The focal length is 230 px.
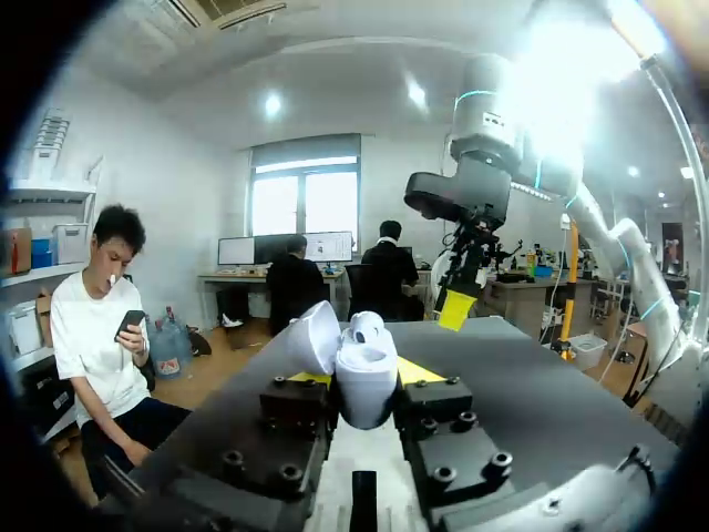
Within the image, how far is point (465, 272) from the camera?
0.745 feet

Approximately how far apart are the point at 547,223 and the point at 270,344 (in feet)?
11.417

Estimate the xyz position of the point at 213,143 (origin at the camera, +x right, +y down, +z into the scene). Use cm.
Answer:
(-199.4, -167.7, 224.5)

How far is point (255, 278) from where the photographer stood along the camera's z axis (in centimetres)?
216.6

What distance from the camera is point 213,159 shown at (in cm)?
231.0

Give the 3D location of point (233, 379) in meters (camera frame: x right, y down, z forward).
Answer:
(-0.244, 0.201, 0.348)

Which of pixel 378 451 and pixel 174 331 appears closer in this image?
pixel 378 451

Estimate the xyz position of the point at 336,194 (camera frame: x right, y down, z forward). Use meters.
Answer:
(-0.380, -1.012, 2.956)

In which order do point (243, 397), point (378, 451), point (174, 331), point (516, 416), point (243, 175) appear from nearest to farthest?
point (378, 451) < point (516, 416) < point (243, 397) < point (174, 331) < point (243, 175)

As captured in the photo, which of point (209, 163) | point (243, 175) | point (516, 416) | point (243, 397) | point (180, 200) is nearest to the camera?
point (516, 416)

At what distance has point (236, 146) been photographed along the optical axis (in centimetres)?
259.5

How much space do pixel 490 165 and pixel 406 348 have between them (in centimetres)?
42.6

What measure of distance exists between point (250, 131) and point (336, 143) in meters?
1.159

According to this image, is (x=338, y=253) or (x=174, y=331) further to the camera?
(x=338, y=253)

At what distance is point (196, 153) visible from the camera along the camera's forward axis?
1997mm

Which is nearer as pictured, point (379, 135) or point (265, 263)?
point (265, 263)

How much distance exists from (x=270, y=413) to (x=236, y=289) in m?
2.987

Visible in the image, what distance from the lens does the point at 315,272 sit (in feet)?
6.164

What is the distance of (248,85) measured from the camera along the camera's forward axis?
152.3 cm

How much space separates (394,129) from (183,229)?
2865 millimetres

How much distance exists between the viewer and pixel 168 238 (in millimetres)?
1761

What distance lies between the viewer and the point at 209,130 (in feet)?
6.648

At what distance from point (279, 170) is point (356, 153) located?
1.111 metres
